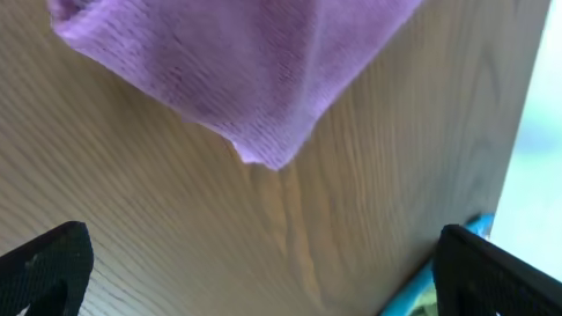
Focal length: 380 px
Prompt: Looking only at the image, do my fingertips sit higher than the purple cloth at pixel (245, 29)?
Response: no

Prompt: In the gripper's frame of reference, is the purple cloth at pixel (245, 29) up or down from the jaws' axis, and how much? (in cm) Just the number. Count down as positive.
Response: -3.3

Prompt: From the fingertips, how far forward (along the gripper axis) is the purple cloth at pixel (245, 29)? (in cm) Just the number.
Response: 8.5

